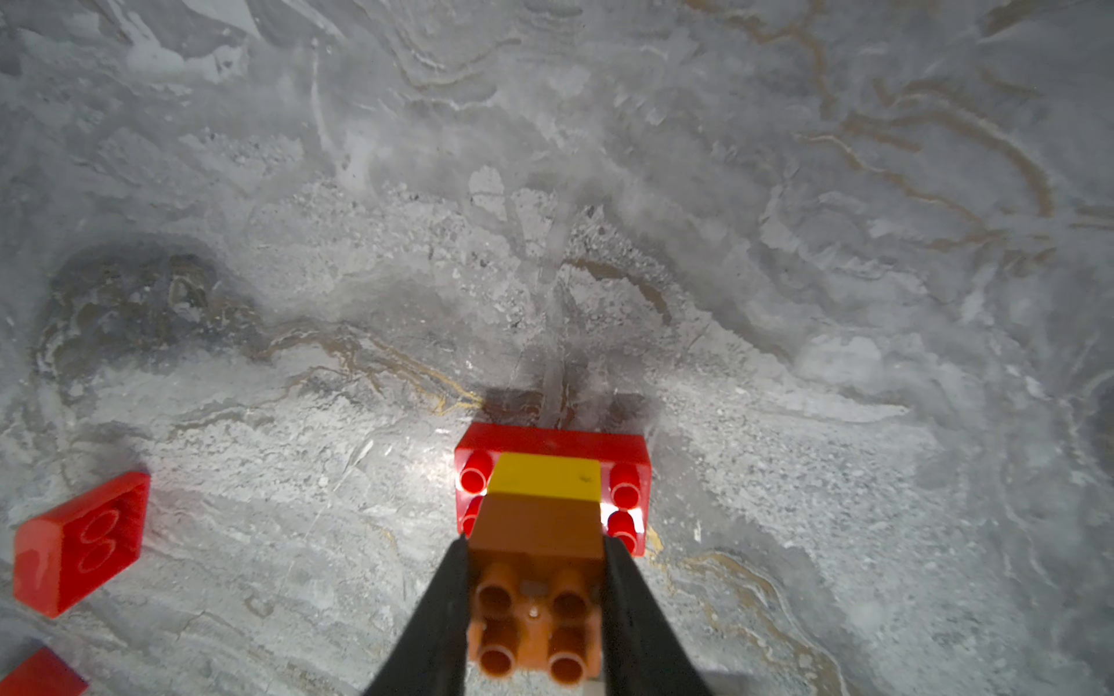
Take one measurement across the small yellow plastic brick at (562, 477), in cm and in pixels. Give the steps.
True span ≈ 3.0 cm
Edges: (493, 472), (600, 481)
Span in pixels = sqrt((600 - 493)^2 + (481 - 472)^2) = 107 px
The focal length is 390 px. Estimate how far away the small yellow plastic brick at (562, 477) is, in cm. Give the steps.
Distance from the camera = focal length * true span / span in pixels = 390 * 3.0 / 107 = 10.9 cm
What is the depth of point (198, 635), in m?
0.187
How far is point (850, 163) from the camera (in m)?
0.112
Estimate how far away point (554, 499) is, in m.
0.099
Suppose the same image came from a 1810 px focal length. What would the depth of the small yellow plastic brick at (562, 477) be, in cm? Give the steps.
Distance from the camera = focal length * true span / span in pixels = 1810 * 3.0 / 107 = 50.7 cm
